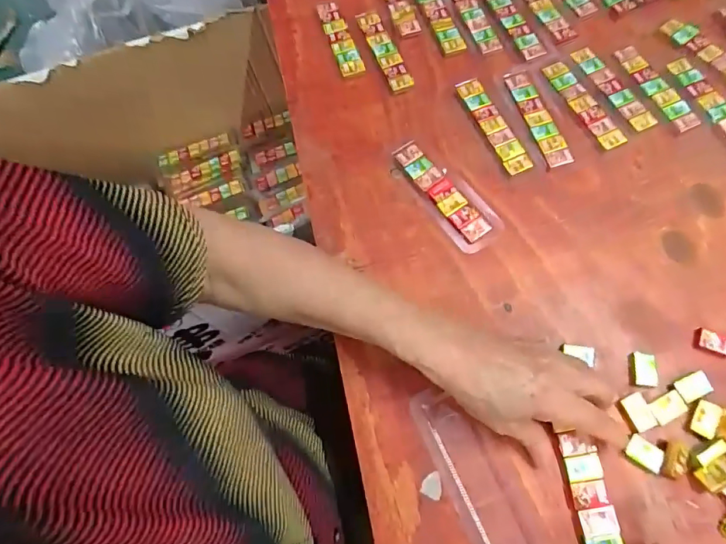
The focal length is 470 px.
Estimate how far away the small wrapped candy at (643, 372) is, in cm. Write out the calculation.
Edge pixels: (643, 352), (643, 388)
Physical size ≈ 2.8 cm
Apparent size = 388 - 352 = 36 px
Depth = focal length · physical size / apparent size = 470 · 2.8 / 36 = 36.6 cm
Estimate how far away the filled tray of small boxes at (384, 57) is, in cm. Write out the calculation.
Edge pixels: (365, 13), (404, 91)
Physical size ≈ 9.7 cm
Apparent size = √((404 - 365)² + (91 - 13)²) = 87 px
Depth = focal length · physical size / apparent size = 470 · 9.7 / 87 = 52.4 cm
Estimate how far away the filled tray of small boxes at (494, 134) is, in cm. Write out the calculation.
Edge pixels: (464, 81), (523, 172)
Physical size ≈ 10.9 cm
Apparent size = √((523 - 464)² + (172 - 81)²) = 108 px
Depth = focal length · physical size / apparent size = 470 · 10.9 / 108 = 47.4 cm
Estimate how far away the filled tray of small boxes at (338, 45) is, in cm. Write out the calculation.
Edge pixels: (325, 2), (356, 76)
Physical size ≈ 9.0 cm
Apparent size = √((356 - 325)² + (76 - 2)²) = 80 px
Depth = focal length · physical size / apparent size = 470 · 9.0 / 80 = 52.9 cm
